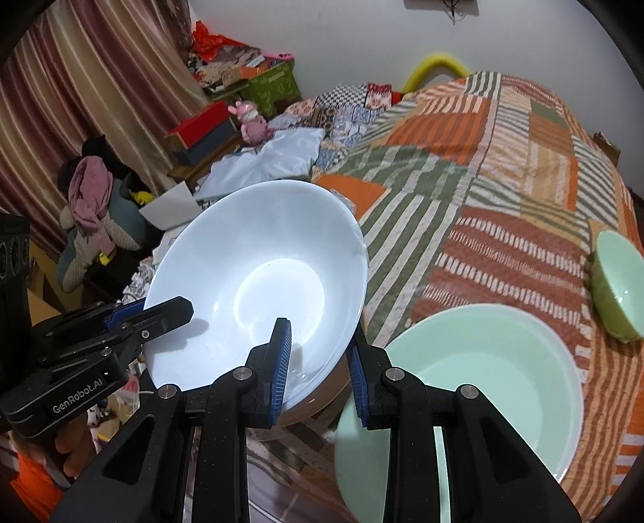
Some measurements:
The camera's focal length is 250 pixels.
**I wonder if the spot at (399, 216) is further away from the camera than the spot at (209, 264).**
yes

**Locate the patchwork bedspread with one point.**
(483, 161)

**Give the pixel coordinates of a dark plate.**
not in this picture

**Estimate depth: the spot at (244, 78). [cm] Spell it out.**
one hundred nine centimetres

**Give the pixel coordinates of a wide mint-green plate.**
(483, 382)

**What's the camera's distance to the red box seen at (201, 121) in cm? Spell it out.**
eighty-three centimetres

